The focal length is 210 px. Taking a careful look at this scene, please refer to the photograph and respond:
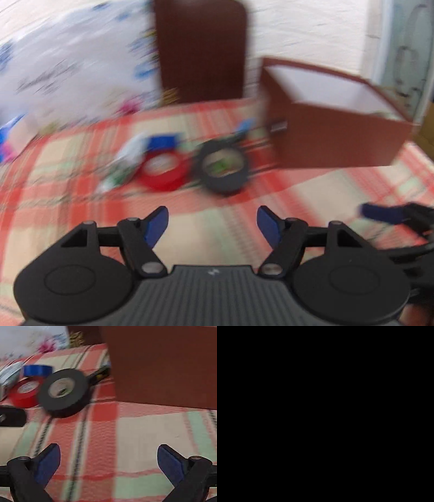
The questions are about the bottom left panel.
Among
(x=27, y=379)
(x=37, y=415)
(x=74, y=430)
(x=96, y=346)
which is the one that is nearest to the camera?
(x=74, y=430)

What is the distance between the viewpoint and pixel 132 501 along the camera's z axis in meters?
0.16

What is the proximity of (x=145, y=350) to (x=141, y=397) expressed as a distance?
6.8cm

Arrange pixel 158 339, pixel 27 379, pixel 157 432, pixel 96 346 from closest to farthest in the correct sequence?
pixel 158 339 → pixel 157 432 → pixel 27 379 → pixel 96 346

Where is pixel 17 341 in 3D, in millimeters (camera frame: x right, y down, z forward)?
(-243, -188, 498)

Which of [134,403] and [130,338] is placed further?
[134,403]

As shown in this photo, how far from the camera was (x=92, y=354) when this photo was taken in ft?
1.33

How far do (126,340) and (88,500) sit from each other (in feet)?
0.51

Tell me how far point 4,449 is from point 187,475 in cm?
22.5

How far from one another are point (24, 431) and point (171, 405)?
189 mm

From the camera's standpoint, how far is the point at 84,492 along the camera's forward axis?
176 mm

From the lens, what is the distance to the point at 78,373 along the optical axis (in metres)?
0.29

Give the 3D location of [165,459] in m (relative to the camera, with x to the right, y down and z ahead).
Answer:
(0.033, 0.027, 0.119)

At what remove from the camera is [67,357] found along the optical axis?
0.42 metres

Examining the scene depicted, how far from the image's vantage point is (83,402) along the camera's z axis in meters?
0.27

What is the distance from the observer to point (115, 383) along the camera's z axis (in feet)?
0.83

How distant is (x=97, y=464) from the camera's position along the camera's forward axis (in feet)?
0.65

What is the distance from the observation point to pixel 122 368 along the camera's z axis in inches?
9.15

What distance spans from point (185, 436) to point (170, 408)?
0.165ft

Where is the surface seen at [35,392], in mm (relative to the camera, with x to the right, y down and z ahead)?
(-112, -33, 309)

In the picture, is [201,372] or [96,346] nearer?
[201,372]

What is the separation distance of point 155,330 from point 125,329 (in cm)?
3.0

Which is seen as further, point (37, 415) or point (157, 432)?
point (37, 415)
